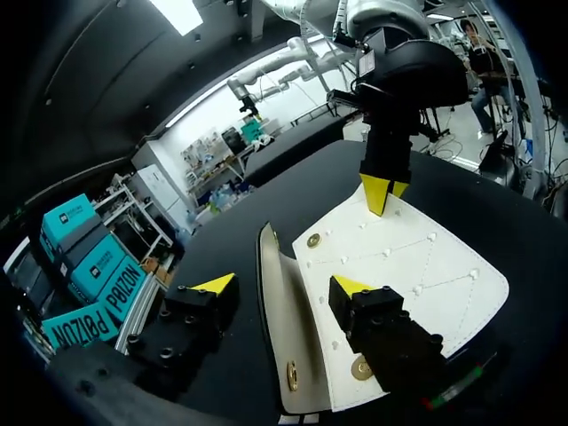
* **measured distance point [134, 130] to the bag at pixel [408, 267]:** 5.650 m
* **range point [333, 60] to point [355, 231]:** 1.785 m
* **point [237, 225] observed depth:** 0.511 m
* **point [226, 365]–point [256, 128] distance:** 4.656 m
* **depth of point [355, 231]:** 0.176 m
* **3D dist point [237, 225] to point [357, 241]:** 0.398 m
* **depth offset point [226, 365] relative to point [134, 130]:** -3.259 m
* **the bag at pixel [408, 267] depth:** 0.108 m
